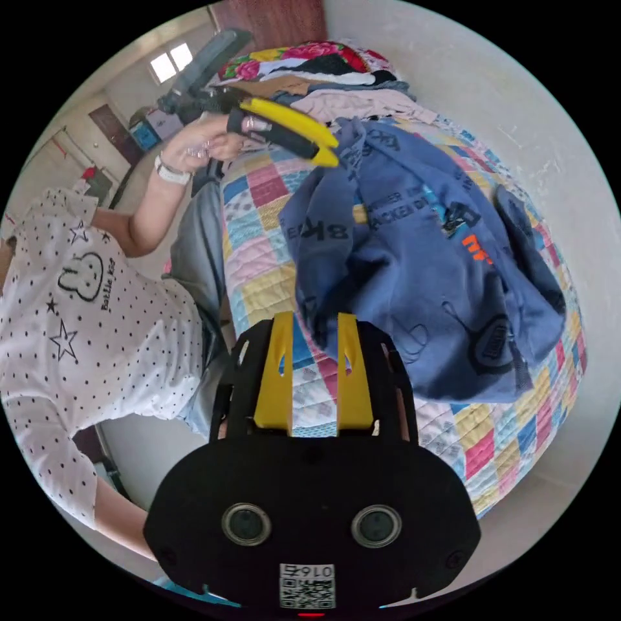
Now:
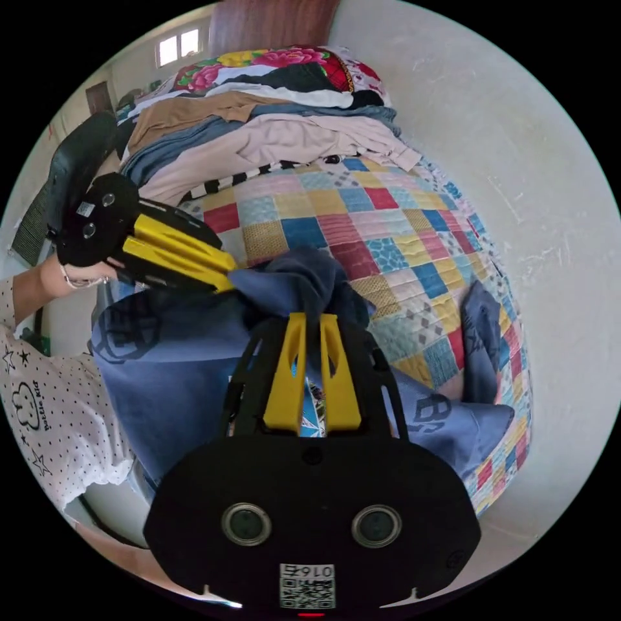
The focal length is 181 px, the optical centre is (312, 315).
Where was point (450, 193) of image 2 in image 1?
[466, 137]
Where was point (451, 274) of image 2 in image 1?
[480, 180]
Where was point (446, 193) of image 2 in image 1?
[463, 138]
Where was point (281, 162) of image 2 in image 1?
[340, 118]
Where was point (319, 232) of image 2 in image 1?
[384, 152]
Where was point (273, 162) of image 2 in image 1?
[334, 119]
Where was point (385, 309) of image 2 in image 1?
hidden
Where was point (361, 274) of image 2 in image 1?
hidden
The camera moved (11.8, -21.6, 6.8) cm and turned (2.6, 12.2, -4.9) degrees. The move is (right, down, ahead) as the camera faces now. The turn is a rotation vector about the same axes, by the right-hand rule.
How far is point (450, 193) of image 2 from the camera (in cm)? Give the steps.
Match in image 1: (466, 137)
Lens distortion: too large to triangulate
Depth ≈ 37.7 cm
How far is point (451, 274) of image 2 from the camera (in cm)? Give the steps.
Match in image 1: (480, 180)
Lens distortion: too large to triangulate
Depth ≈ 29.5 cm
